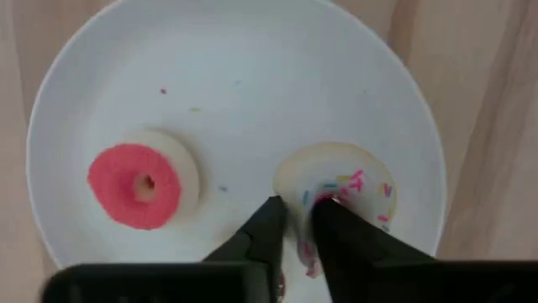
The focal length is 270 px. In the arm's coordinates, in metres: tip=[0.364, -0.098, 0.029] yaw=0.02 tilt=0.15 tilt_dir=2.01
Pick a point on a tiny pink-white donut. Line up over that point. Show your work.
Tiny pink-white donut: pixel (353, 180)
Spot straight below the gripper: (296, 201)
Gap right in the image ≈ 0.021 m
Gap up in the image ≈ 0.011 m
Image right, in the arm's axes = (cos(yaw), sin(yaw)) = (cos(0.02), sin(0.02)) = (1.000, 0.020)
Image up, in the arm's axes = (-sin(yaw), cos(yaw)) = (-0.020, 1.000)
Move = gap right · image right + gap up · image up = 0.021 · (1.000, 0.020) + 0.011 · (-0.020, 1.000) = (0.021, 0.011) m
New position = tip + move = (0.364, -0.098) + (0.021, 0.011) = (0.385, -0.087) m
Distance to move = √(0.021² + 0.011²) = 0.024 m
Lined up to begin with (within 0.02 m)? 0.024 ≥ 0.02, so no
